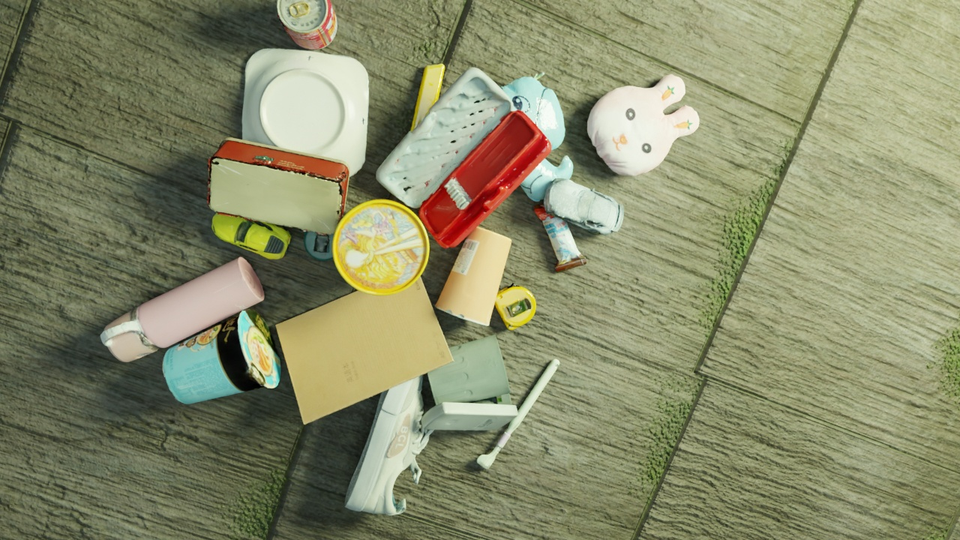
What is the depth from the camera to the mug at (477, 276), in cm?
93.8
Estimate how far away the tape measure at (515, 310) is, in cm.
97.0
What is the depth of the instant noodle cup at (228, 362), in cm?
90.5
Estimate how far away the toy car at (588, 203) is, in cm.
94.3
